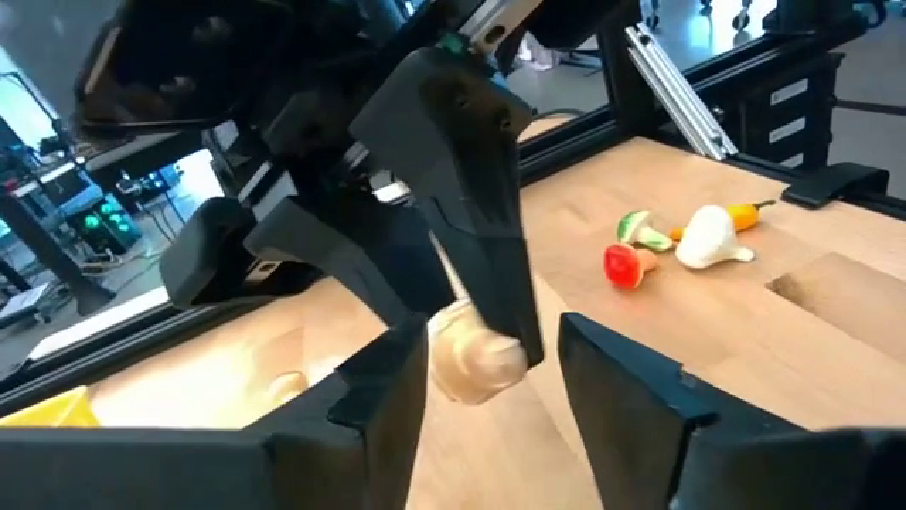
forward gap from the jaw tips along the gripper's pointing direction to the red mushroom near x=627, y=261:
17.1 cm
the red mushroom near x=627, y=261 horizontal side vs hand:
Right
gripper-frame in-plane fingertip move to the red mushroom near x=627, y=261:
9.6 cm to the right, 4.3 cm down
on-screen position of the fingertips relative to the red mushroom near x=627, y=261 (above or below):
Below
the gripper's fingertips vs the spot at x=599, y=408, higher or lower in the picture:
Higher
